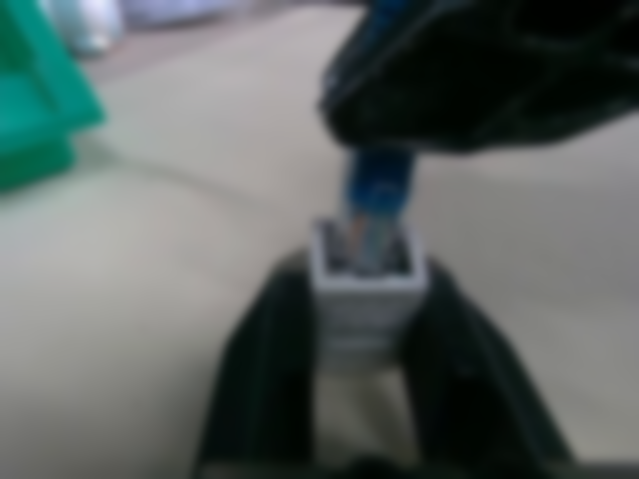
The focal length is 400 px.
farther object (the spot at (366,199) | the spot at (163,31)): The spot at (163,31)
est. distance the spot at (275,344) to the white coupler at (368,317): 0.8 in
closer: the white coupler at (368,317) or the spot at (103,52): The white coupler at (368,317)
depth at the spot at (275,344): 2.4 in
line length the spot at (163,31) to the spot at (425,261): 16.9 in
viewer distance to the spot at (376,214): 2.6 in
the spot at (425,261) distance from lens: 3.2 in
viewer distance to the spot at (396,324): 2.9 in
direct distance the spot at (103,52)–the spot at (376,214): 13.6 in
